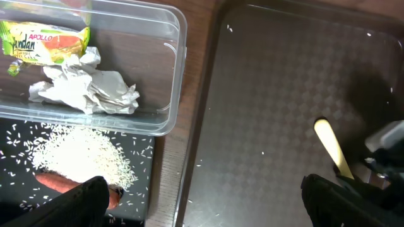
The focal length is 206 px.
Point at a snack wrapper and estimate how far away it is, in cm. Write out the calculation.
Location: (47, 44)
Edge pixels: (42, 65), (45, 24)
Size in pixels = √((45 − 42)² + (65 − 24)²) = 41 px
Physical size ≈ 5.7 cm
Distance from the camera = focal length × physical size ÷ size in pixels = 206 × 5.7 ÷ 41 = 28.6 cm
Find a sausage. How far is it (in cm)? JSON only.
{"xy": [63, 183], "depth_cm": 31.0}
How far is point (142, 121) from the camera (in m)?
0.287
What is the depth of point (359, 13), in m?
0.294
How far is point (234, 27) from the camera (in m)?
0.298
